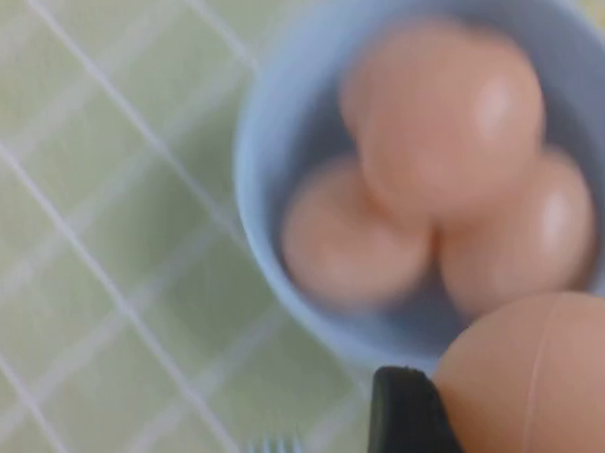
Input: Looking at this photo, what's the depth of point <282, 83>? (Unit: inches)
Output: about 10.5 inches
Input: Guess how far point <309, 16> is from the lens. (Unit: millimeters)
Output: about 262 millimeters
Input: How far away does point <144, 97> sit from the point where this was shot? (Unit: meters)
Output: about 0.334 meters
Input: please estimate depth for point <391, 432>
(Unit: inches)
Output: about 3.7 inches
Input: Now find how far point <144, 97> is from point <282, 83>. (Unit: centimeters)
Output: about 9.1 centimeters
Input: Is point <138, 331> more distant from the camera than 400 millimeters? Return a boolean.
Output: false
